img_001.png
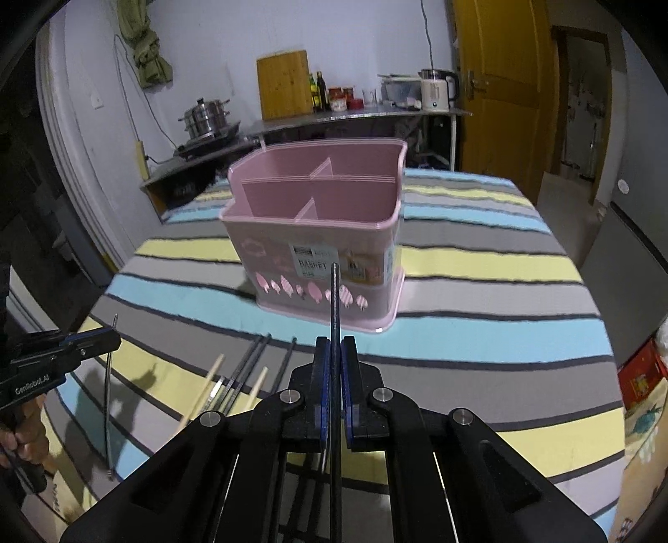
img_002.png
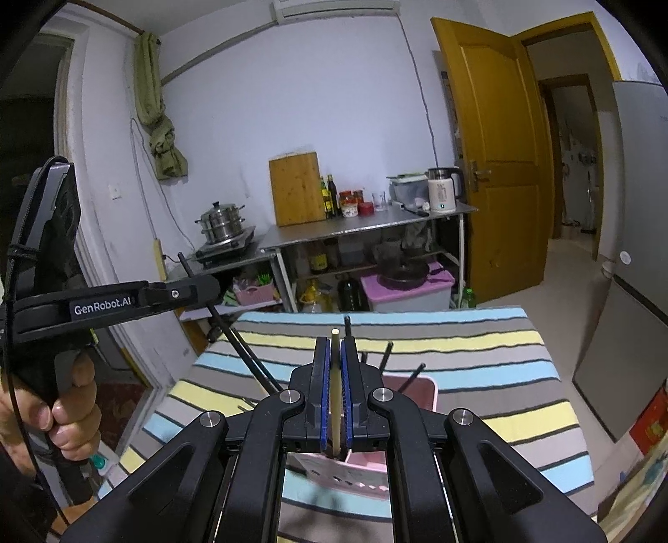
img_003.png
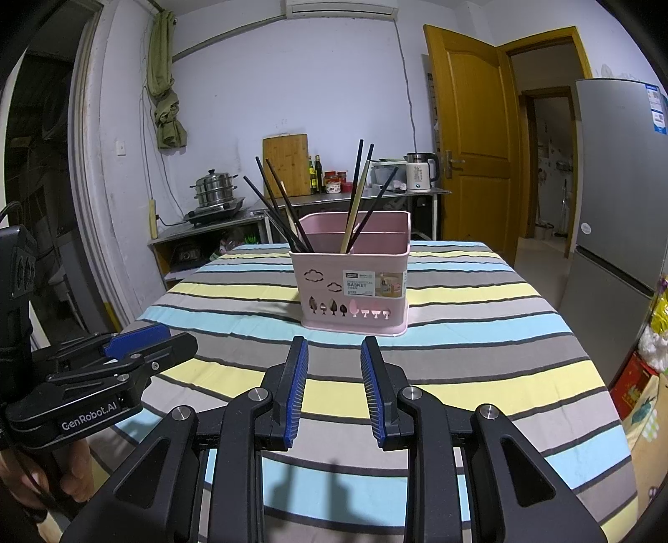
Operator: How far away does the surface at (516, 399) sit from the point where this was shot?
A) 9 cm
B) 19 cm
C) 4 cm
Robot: B) 19 cm
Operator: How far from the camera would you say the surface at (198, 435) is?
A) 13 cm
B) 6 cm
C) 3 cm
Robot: B) 6 cm
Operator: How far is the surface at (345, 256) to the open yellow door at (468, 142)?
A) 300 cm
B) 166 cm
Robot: B) 166 cm
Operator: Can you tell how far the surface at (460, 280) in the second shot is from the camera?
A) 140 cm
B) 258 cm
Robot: A) 140 cm
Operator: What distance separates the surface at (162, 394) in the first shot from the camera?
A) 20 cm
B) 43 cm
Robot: A) 20 cm
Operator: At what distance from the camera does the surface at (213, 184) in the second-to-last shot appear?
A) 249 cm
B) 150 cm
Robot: B) 150 cm
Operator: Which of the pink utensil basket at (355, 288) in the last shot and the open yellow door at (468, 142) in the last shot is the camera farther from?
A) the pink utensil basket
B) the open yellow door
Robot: B) the open yellow door
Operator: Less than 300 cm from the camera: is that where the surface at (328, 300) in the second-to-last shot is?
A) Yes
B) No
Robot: A) Yes
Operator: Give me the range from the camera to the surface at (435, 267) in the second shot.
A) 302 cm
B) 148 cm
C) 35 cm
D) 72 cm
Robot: B) 148 cm
